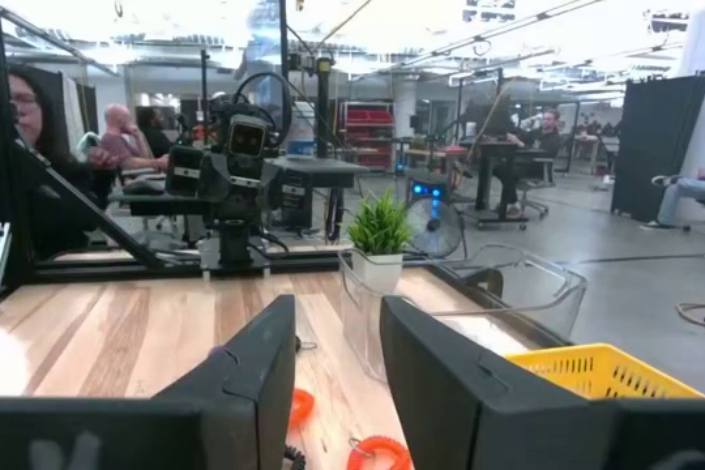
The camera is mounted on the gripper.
Would moving the gripper 50 centimetres in its pointing direction leave it still before the yellow basket at column 593, row 370?
A) Yes
B) No
Answer: B
the move, not forward, that aims the claw at the yellow basket at column 593, row 370?
A) right: 28 centimetres and down: 21 centimetres
B) left: 28 centimetres and down: 21 centimetres
C) left: 28 centimetres and up: 21 centimetres
D) right: 28 centimetres and up: 21 centimetres
Answer: A
